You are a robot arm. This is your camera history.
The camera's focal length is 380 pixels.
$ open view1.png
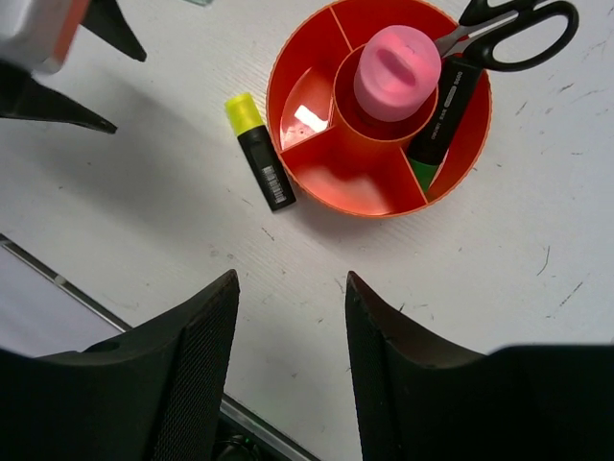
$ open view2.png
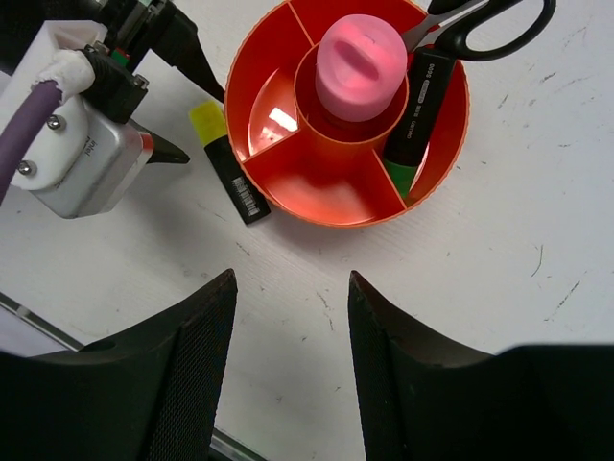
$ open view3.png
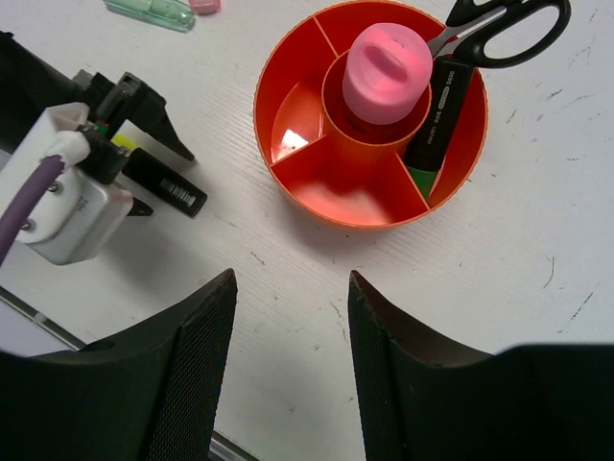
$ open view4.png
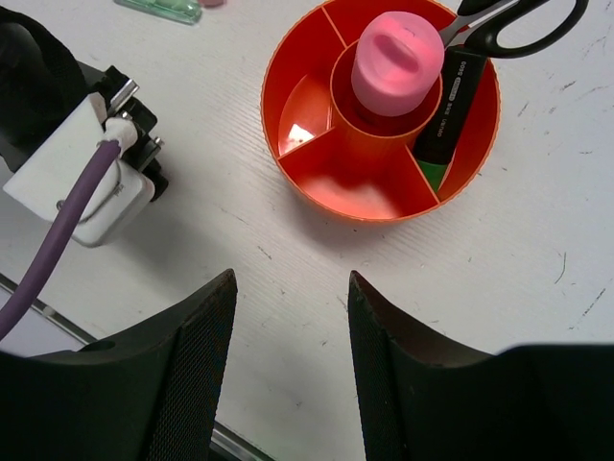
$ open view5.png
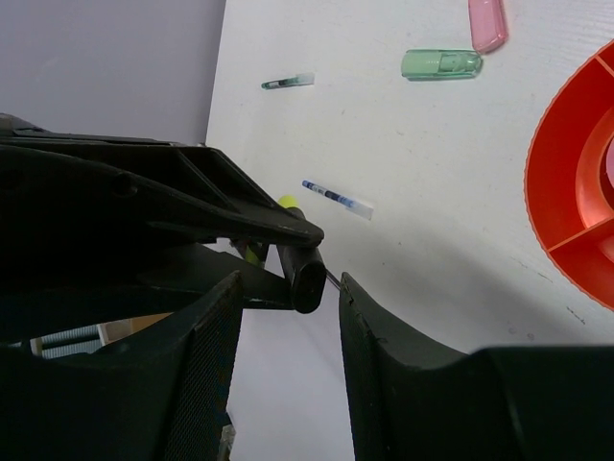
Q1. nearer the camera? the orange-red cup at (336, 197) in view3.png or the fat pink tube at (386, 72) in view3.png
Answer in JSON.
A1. {"estimate": "fat pink tube"}

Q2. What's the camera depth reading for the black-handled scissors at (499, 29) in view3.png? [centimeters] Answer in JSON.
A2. {"estimate_cm": 21.6}

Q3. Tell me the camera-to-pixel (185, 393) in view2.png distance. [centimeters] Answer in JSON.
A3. {"estimate_cm": 8.7}

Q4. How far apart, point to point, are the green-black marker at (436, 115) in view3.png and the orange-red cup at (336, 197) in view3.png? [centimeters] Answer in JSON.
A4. {"estimate_cm": 9.9}

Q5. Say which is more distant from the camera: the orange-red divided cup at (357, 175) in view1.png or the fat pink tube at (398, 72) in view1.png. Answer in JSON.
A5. {"estimate": "orange-red divided cup"}

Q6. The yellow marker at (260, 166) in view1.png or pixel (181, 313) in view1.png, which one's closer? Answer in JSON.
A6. {"estimate": "pixel (181, 313) in view1.png"}

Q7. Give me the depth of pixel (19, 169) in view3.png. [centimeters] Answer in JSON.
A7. {"estimate_cm": 15.2}

